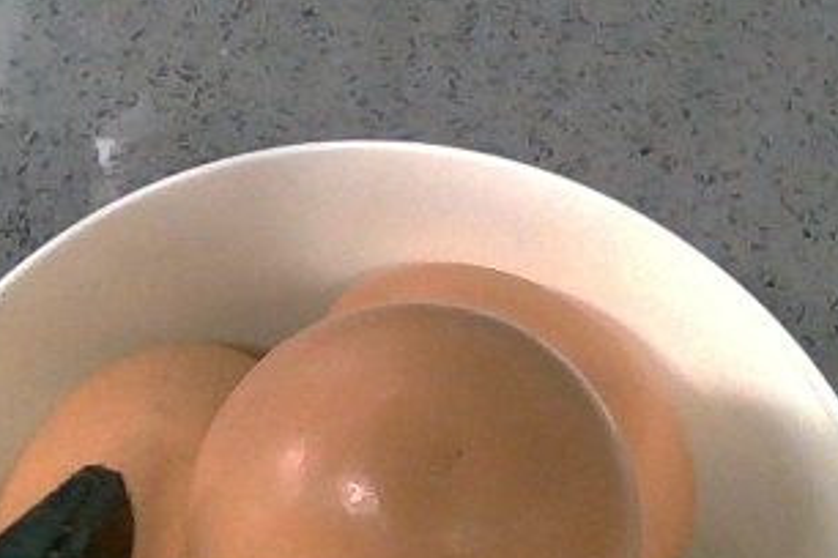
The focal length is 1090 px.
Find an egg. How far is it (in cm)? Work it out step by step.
Location: (414, 501)
Opposite edges: (190, 533), (636, 533)
Span in pixels = 636 - 190 = 446 px
Real span ~ 3.9 cm
Depth = focal length * real span / span in pixels = 1090 * 3.9 / 446 = 9.5 cm
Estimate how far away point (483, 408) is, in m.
0.090
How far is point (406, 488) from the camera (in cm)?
8.7
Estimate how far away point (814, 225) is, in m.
0.212
